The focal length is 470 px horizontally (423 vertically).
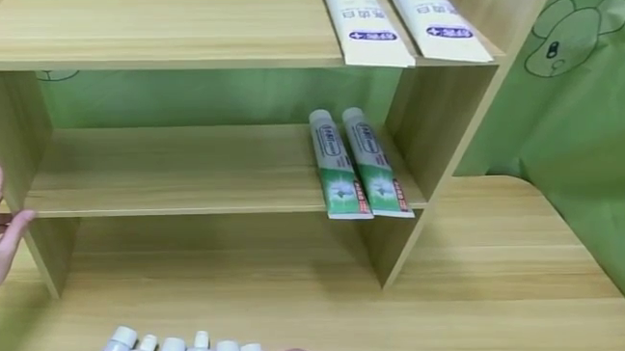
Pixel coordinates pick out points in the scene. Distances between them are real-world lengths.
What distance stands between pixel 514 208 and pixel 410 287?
251 mm

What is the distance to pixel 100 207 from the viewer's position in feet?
1.38

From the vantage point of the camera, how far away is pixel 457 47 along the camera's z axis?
0.36 meters

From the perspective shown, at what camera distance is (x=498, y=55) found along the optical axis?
0.38 metres

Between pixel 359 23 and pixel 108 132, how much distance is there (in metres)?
0.32

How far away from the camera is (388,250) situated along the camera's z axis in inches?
23.49

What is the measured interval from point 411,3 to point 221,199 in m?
0.25

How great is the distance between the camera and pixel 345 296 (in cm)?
59.2

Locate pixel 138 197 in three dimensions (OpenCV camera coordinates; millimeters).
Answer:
(-171, 24, 437)

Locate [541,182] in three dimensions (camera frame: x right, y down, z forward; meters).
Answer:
(0.341, 0.012, 0.798)

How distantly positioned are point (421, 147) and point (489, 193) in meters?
0.33

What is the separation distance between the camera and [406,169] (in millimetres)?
529

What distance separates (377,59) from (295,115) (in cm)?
32.2

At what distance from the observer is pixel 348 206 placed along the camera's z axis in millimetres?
457

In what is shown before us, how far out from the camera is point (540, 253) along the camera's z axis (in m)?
0.70

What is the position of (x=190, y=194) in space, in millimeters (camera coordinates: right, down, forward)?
(-120, 21, 452)

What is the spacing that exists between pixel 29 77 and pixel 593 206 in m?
0.73

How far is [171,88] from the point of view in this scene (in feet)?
1.88
